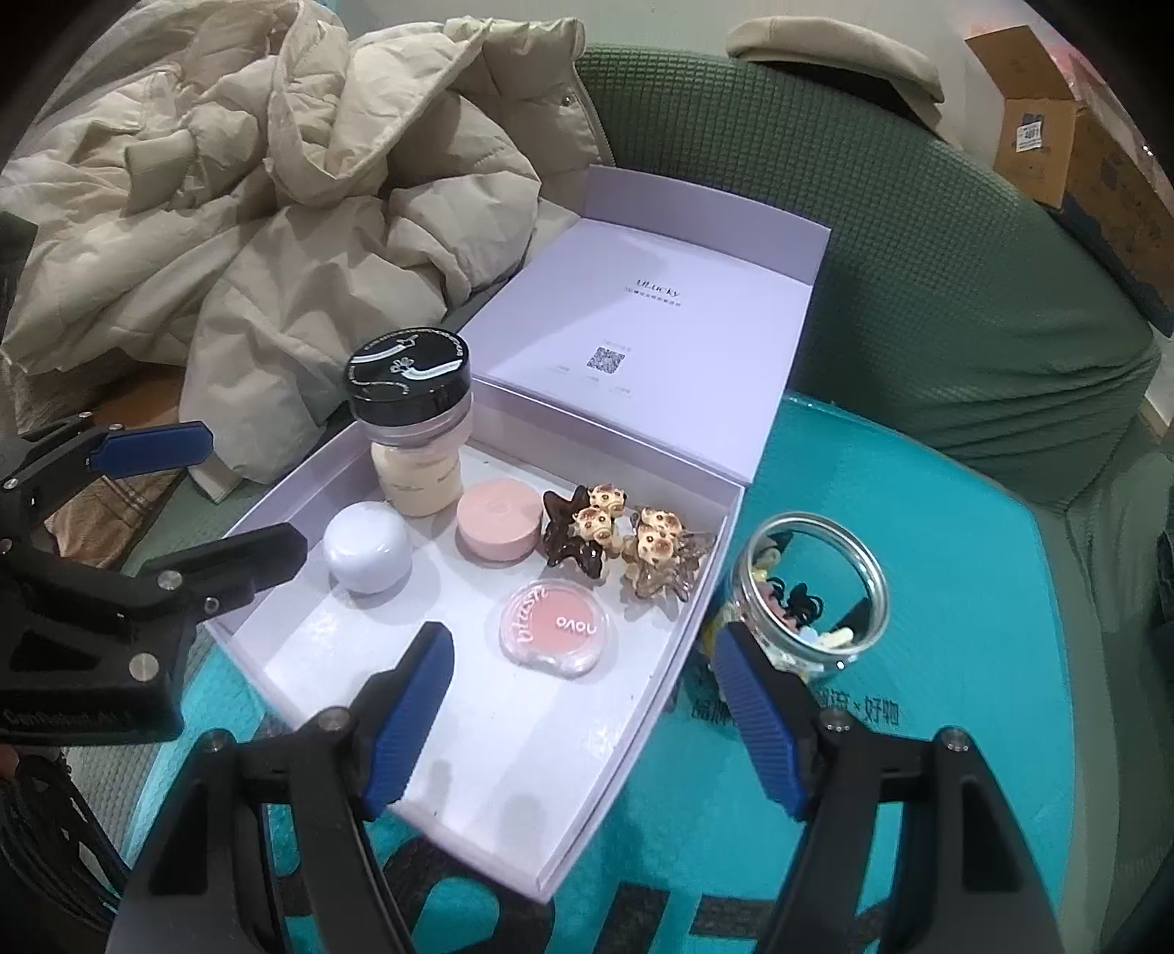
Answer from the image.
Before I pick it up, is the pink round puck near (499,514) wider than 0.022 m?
yep

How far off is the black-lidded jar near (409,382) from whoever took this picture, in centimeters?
About 19.6 cm from the camera.

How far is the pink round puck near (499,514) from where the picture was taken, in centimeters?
25.0 cm.

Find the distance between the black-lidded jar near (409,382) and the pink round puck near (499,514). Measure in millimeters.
Estimated: 90 mm.

